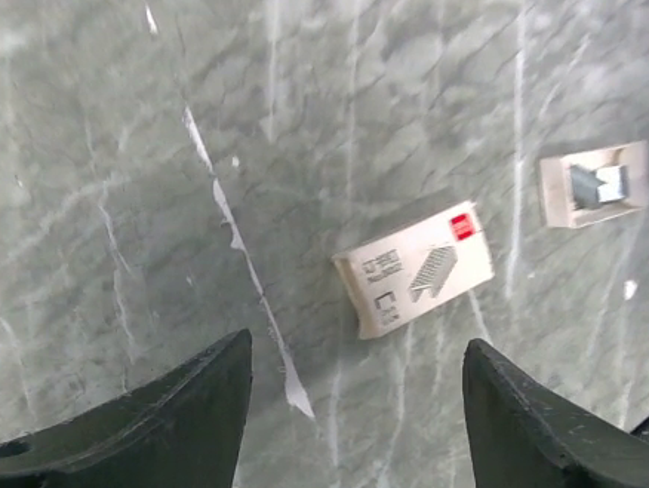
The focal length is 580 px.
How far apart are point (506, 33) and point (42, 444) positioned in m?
0.215

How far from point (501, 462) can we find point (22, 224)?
13.5 centimetres

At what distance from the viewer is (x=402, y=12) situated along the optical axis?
0.681 ft

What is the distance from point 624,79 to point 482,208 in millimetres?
103

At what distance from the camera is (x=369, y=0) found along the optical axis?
0.202 metres

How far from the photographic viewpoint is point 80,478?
68mm

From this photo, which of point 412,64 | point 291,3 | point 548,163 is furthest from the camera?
point 548,163

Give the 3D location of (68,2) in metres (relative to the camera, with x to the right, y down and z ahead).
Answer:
(-0.067, -0.064, 0.164)

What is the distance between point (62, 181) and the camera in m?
0.165

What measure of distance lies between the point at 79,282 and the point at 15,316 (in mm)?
18

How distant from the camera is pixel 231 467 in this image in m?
0.133

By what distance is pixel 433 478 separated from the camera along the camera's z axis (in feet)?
0.742

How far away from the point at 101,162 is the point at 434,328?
0.130 m

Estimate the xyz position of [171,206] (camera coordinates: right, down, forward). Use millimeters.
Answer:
(-45, -11, 178)

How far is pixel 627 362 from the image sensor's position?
0.275 metres

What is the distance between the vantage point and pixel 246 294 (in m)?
0.189

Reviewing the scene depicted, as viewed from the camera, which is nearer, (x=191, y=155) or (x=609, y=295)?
(x=191, y=155)

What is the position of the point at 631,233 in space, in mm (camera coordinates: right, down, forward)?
(150, -5, 269)

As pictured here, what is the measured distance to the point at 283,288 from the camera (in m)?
0.194

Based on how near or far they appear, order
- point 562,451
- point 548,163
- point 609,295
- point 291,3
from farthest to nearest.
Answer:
point 609,295, point 548,163, point 291,3, point 562,451

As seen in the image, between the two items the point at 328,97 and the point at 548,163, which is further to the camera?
the point at 548,163

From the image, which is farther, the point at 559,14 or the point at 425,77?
the point at 559,14
